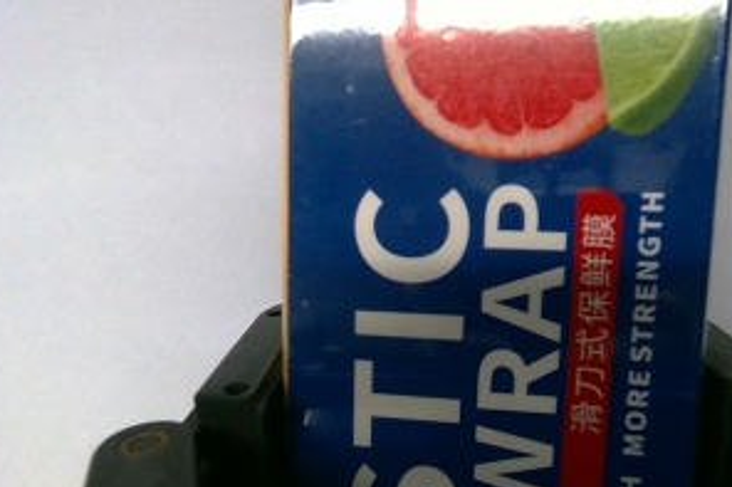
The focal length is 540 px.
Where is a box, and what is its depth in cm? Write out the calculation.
Position in the image: (505, 122)
Opposite edges: (288, 296), (703, 296)
Apparent size = 703 - 288 = 415 px
Actual size ≈ 4.4 cm
Depth = focal length * actual size / apparent size = 540 * 4.4 / 415 = 5.7 cm
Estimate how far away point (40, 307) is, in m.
0.135
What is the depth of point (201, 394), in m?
0.063
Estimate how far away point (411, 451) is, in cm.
6.5
